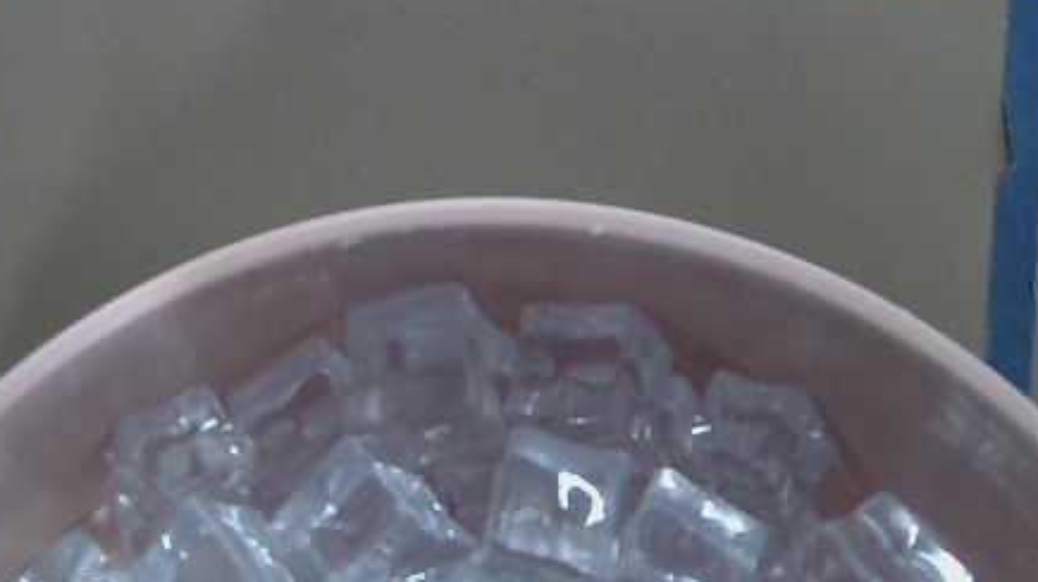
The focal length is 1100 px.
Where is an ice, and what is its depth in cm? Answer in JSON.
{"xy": [182, 447], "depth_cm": 18.9}
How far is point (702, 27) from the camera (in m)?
0.240
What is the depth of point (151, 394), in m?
0.184
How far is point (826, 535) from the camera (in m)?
0.183
